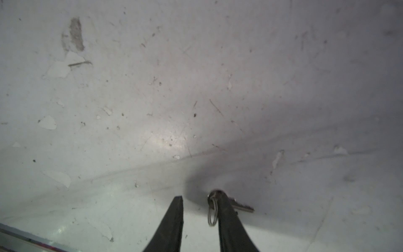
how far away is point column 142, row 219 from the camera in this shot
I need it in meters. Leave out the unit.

0.118

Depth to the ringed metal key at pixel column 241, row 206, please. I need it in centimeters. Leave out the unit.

9.8

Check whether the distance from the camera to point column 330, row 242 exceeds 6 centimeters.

Yes

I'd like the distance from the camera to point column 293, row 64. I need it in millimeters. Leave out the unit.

74

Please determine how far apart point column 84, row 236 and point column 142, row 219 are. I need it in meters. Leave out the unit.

0.070

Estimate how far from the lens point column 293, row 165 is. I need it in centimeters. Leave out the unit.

8.6

